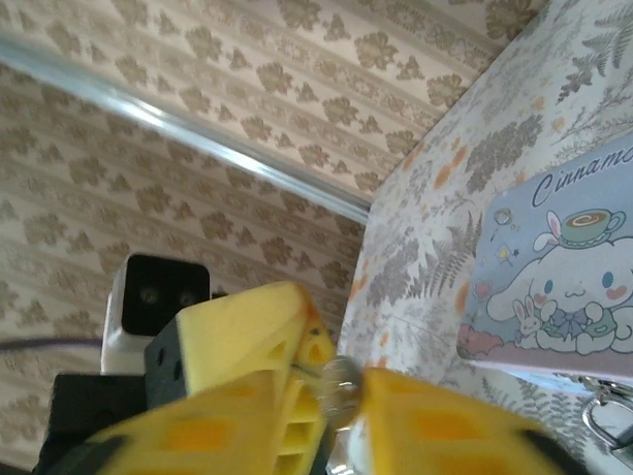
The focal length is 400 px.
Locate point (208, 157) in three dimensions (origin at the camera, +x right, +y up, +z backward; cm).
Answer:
(-24.1, 17.8, -89.3)

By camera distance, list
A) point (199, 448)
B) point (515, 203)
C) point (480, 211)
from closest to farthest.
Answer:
point (199, 448)
point (515, 203)
point (480, 211)

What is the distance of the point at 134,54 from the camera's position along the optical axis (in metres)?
0.77

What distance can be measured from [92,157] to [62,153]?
0.05 meters

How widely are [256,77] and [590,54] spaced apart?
533 mm

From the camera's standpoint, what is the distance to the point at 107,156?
0.81 m

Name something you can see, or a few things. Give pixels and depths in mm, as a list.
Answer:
- silvery glint (342, 388): 96 mm
- padlock (608, 422): 235 mm

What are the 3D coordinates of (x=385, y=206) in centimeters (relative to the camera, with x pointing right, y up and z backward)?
(13.6, 6.2, -79.5)

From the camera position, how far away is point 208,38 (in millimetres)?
702

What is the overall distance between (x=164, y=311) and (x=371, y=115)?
0.65 m

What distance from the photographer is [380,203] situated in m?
0.83

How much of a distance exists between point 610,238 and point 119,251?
0.75 meters

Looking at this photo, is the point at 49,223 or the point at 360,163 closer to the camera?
the point at 49,223

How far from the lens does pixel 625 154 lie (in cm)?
20.8

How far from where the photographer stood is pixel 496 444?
6.1 cm

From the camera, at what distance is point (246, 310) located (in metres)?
0.12

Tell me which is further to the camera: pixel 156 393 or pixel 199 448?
pixel 156 393

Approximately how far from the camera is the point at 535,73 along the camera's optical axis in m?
0.47
